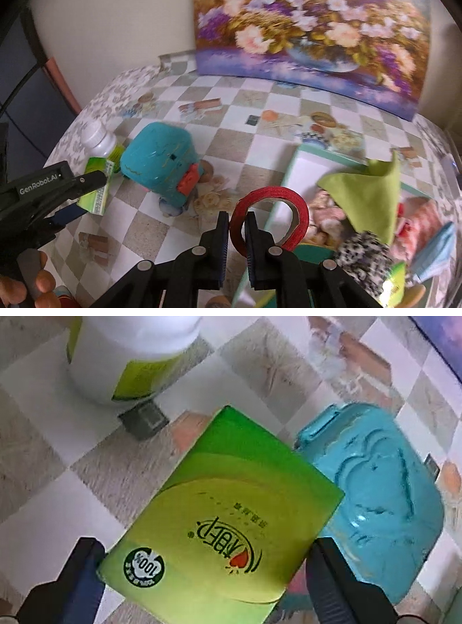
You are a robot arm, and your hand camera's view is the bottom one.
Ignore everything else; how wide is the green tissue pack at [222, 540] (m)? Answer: 0.045
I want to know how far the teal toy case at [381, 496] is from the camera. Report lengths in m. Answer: 0.164
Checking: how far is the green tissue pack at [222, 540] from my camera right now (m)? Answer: 0.111
